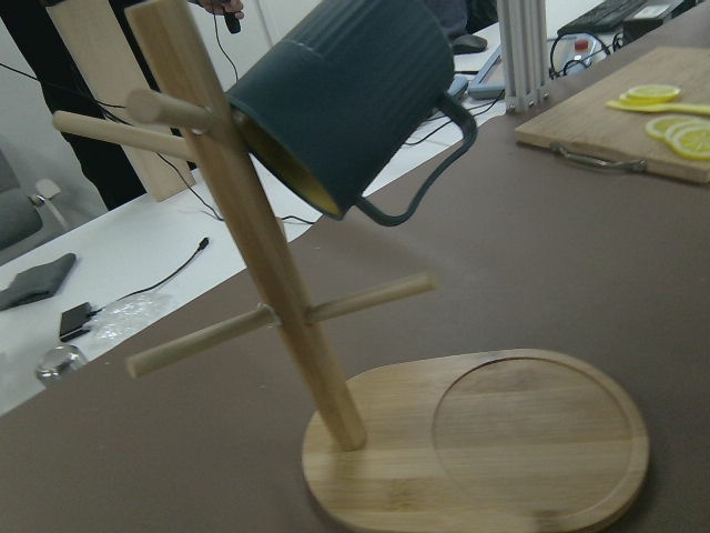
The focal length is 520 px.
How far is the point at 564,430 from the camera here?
324 mm

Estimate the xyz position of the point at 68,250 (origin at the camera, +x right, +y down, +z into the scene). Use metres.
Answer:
(-0.584, -0.039, 1.046)

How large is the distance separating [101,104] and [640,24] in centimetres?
110.7

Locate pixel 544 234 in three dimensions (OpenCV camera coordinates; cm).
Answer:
(18.2, -3.4, 49.9)

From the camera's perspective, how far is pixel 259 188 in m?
0.245

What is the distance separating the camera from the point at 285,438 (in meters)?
0.382

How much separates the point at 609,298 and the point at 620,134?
0.262 metres

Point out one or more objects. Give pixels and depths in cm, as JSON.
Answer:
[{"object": "cup", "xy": [345, 100], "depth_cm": 23.4}, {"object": "rack", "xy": [476, 443], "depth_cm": 33.2}]

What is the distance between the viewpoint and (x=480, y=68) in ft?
4.164

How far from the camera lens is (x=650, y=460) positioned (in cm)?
30.2

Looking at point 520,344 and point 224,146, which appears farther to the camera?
point 520,344

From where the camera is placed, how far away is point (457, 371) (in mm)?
382

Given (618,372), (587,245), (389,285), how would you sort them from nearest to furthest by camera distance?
(389,285)
(618,372)
(587,245)

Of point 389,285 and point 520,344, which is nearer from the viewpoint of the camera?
point 389,285

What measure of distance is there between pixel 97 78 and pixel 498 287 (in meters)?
0.888

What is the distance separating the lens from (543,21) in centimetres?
67.7

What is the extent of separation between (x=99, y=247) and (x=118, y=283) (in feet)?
0.617

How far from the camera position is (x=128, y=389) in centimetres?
47.5
